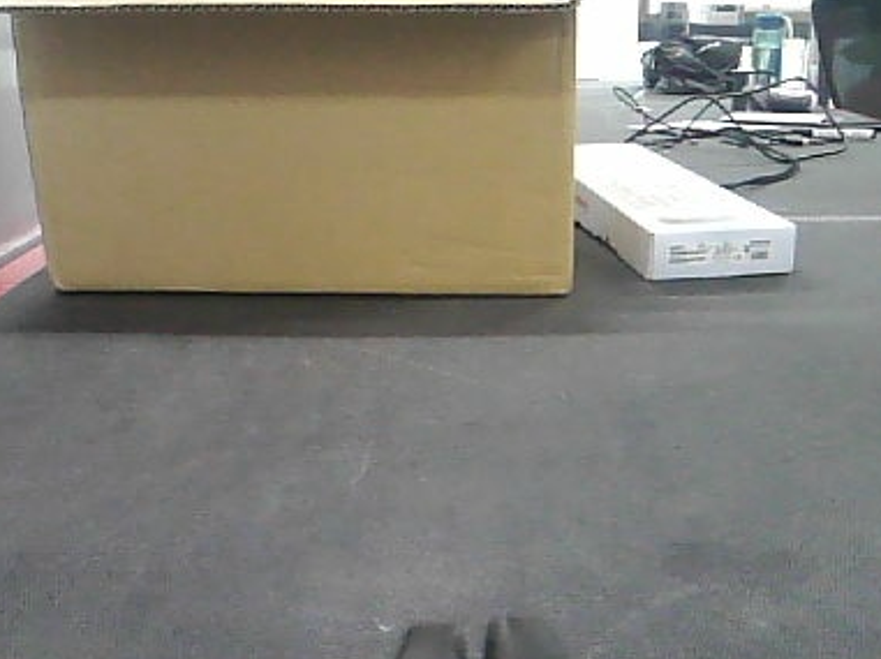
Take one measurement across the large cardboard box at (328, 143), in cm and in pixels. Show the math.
Actual size: about 43.9 cm
Edges: (31, 143), (572, 143)
Apparent size = 572 - 31 = 541 px
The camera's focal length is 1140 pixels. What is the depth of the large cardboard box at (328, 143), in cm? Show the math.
Depth = focal length * actual size / apparent size = 1140 * 43.9 / 541 = 92.5 cm
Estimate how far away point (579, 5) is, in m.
0.846
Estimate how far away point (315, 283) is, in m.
0.978
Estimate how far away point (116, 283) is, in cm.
98.2
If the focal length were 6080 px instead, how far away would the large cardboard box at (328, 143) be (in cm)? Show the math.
Depth = focal length * actual size / apparent size = 6080 * 43.9 / 541 = 493.4 cm
